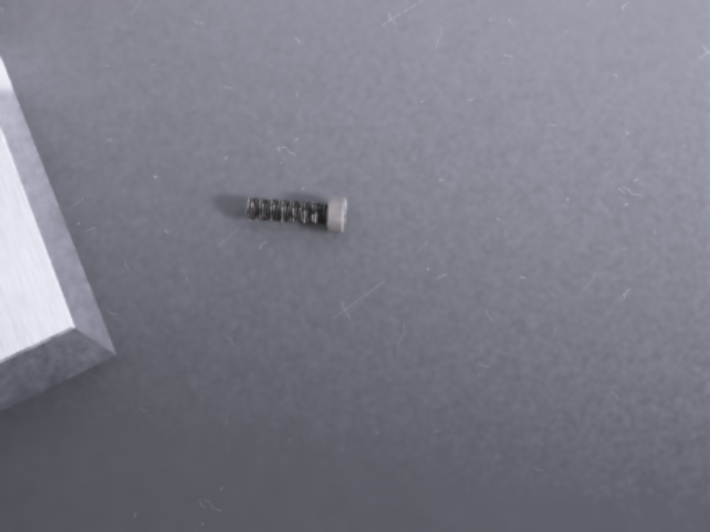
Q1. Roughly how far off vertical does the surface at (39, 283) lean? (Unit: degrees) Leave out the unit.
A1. 90

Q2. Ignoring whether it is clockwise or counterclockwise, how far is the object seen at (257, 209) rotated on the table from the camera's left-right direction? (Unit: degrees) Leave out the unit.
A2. 5

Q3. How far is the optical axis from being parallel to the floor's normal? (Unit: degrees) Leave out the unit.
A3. 22

